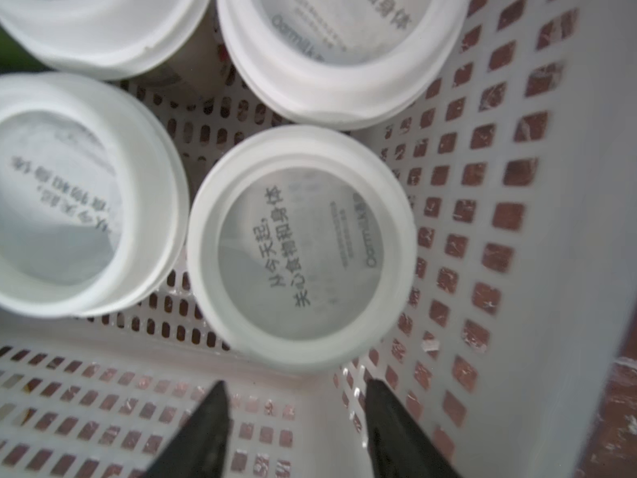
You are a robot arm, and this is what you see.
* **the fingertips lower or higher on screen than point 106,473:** Higher
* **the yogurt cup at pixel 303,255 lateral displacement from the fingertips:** Right 0.2 centimetres
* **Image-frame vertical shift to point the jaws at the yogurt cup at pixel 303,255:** Up
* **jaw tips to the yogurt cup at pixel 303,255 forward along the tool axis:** 1.4 centimetres
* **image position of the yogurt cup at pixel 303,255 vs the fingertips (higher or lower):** Higher
